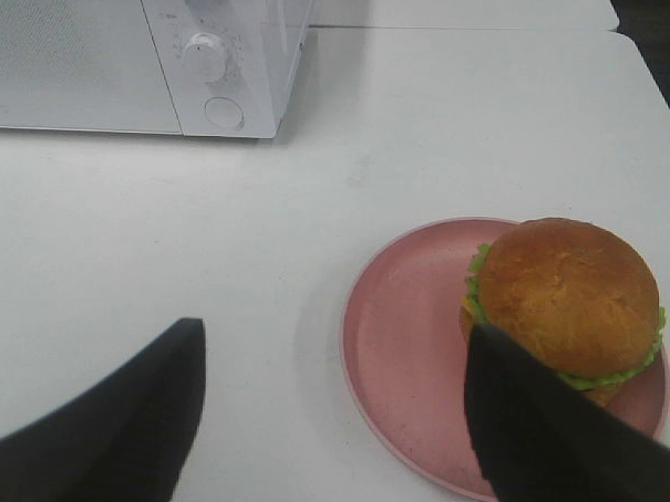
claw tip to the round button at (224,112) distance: 43.0cm
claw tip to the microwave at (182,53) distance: 41.5cm
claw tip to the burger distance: 22.1cm
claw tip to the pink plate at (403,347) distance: 27.9cm
